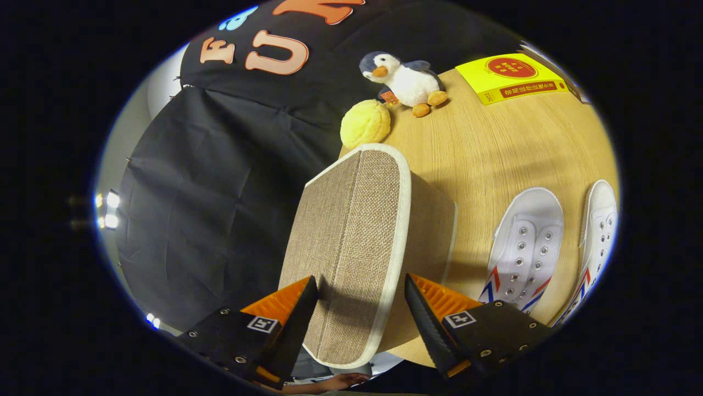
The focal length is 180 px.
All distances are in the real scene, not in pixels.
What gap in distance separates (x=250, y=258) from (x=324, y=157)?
0.822m

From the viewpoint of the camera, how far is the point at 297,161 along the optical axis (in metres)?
1.048

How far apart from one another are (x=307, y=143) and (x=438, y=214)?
1.024 metres

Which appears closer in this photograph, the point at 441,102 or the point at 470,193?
the point at 470,193

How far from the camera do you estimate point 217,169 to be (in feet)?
2.493

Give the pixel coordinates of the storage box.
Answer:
(351, 242)

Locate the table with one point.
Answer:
(494, 154)

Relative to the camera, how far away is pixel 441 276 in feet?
0.688

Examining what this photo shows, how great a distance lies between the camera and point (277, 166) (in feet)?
3.203

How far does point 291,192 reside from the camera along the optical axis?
102.0 centimetres

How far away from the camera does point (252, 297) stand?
753 mm

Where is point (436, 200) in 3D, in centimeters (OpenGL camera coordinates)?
(9.5, 0.7, -20.3)

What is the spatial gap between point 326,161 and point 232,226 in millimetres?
726

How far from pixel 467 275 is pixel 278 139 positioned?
114.3 cm

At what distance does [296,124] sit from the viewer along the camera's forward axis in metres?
0.956

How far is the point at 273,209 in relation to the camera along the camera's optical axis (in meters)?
0.940

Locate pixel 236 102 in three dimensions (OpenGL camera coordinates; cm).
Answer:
(-76.3, 74.6, -76.1)

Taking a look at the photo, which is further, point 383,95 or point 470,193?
point 383,95

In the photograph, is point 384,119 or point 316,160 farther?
point 316,160
